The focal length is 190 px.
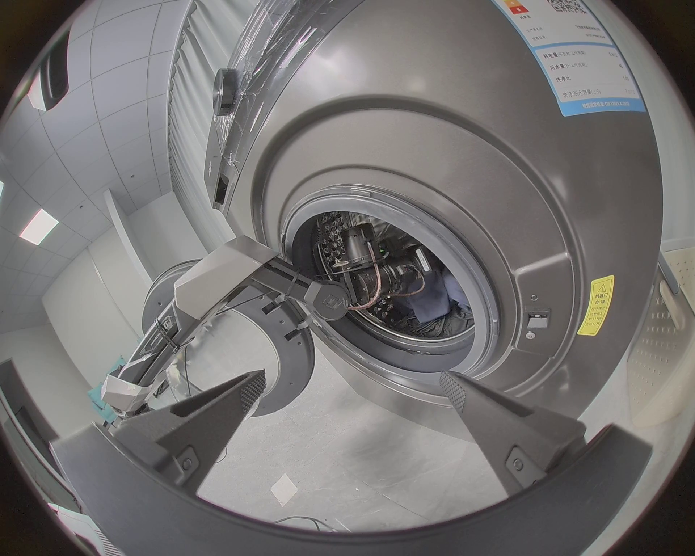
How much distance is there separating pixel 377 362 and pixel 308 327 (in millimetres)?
169

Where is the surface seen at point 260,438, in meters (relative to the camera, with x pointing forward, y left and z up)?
(0.616, 0.387, -0.708)

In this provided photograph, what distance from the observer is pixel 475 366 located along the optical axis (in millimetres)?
179

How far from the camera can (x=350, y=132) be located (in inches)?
4.69

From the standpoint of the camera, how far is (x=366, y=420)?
0.534m

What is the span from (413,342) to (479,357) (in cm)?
18.1

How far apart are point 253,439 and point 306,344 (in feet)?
2.296

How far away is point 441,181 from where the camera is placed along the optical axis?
0.352ft

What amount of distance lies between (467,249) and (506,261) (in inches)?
1.21

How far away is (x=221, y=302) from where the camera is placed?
22.1cm

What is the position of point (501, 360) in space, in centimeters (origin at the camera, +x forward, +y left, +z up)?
(15.1, -15.9, -8.6)

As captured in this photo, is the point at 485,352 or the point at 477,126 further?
the point at 485,352

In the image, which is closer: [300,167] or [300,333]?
[300,167]

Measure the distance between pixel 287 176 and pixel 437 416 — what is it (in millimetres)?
519

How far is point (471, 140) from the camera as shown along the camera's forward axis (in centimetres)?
7.8

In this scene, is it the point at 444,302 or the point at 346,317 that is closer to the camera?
the point at 444,302

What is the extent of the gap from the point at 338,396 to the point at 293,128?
0.822 metres

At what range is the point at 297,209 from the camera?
8.22 inches

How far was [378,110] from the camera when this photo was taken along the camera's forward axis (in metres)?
0.096

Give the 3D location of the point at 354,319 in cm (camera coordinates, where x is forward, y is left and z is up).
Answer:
(40.9, -1.3, -9.3)

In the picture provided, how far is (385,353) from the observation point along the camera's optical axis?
1.157 feet

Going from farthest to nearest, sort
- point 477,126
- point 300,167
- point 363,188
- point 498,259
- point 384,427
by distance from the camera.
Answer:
point 384,427, point 300,167, point 363,188, point 498,259, point 477,126

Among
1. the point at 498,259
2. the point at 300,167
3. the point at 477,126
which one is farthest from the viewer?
the point at 300,167
